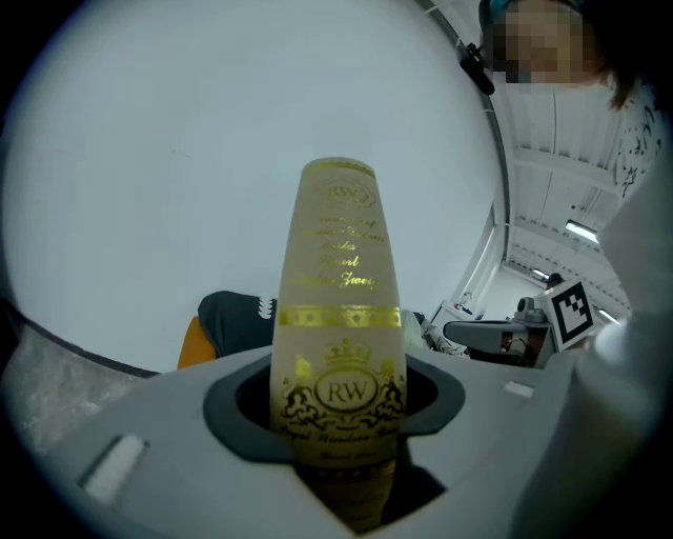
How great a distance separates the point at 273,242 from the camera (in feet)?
1.586

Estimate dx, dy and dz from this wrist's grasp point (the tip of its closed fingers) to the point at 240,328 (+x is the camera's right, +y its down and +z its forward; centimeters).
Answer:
(-31.3, 14.4, 33.5)

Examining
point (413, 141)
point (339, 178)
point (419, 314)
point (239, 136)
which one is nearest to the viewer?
point (339, 178)

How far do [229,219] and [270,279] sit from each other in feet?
0.766

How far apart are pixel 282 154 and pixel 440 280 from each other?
4.689 ft

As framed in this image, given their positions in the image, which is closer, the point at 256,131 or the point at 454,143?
the point at 256,131

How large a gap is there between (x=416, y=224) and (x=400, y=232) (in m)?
0.139

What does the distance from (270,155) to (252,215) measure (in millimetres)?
181

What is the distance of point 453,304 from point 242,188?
1.979m

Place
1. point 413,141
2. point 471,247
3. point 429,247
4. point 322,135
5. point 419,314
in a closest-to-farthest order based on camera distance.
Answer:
1. point 322,135
2. point 413,141
3. point 429,247
4. point 419,314
5. point 471,247

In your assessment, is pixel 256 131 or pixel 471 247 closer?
pixel 256 131

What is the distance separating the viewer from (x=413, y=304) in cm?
113.7

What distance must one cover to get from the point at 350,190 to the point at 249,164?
1.435 ft

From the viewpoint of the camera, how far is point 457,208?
0.969 meters

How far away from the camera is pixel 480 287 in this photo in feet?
8.749

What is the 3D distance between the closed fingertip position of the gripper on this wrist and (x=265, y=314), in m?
0.469

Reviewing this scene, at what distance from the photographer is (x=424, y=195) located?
0.734 meters

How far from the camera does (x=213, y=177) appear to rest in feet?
1.082

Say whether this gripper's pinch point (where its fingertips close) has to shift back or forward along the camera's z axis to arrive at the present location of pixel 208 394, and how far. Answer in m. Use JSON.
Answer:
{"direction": "back", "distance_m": 0.065}

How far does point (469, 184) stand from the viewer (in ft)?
3.132

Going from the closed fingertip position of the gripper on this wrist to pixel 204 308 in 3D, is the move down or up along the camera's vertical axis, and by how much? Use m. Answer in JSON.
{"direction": "down", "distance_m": 0.073}

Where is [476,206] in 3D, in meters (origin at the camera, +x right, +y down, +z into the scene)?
(1.334, -0.572, 1.160)

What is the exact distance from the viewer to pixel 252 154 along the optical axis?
1.162ft

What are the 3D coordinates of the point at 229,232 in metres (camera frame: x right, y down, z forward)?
(-0.307, -0.102, 0.406)

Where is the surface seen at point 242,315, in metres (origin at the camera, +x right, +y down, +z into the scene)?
(-0.296, 0.153, 0.451)

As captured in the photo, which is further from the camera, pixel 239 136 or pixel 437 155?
pixel 437 155

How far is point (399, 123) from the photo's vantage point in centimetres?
51.0
